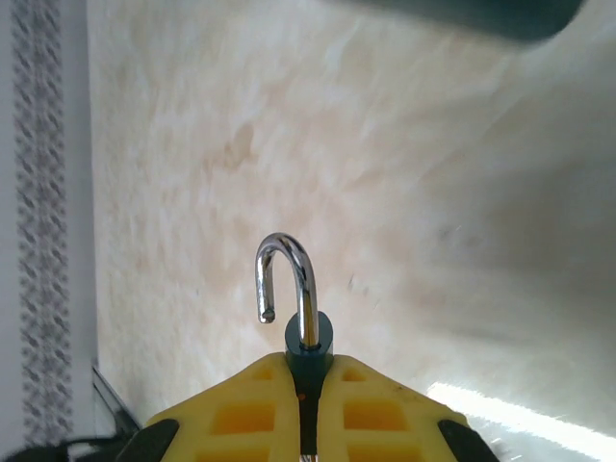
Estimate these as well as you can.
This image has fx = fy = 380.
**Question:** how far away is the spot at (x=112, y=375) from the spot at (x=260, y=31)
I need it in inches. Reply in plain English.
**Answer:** The vector from the spot at (x=260, y=31) to the spot at (x=112, y=375) has a length of 21.7 inches.

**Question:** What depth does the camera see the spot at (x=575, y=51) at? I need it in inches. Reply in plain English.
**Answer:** Looking through the camera, the spot at (x=575, y=51) is about 4.0 inches away.

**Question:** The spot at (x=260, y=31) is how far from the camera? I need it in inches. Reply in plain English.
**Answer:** The estimated depth of the spot at (x=260, y=31) from the camera is 8.9 inches.

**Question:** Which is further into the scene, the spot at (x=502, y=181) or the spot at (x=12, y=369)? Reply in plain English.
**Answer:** Between the spot at (x=12, y=369) and the spot at (x=502, y=181), the one that lies farther from the camera is the spot at (x=12, y=369).

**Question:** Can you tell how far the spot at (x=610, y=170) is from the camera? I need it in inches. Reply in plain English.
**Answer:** The image puts the spot at (x=610, y=170) at a depth of 3.8 inches.

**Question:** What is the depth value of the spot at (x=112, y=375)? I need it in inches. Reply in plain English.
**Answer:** The depth of the spot at (x=112, y=375) is 22.5 inches.

